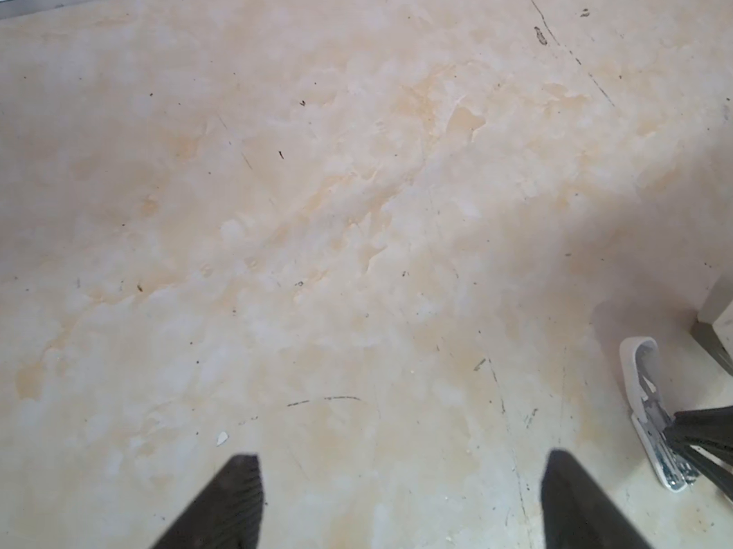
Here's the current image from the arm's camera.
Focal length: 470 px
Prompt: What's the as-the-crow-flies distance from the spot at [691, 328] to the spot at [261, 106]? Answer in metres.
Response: 0.406 m or so.

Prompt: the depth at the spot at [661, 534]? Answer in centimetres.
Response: Depth: 35.1 cm.

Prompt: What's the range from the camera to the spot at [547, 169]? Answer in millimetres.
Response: I'd estimate 410 mm.

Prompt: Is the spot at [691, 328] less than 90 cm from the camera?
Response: Yes.

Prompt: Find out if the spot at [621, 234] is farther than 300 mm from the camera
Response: Yes.

